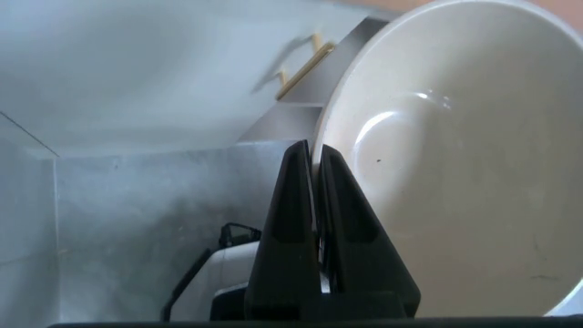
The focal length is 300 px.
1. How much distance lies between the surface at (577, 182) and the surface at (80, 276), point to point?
935 mm.
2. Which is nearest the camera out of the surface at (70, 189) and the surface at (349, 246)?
The surface at (349, 246).
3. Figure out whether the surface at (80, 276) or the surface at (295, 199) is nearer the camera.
The surface at (295, 199).
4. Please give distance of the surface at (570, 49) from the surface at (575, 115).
31 mm.
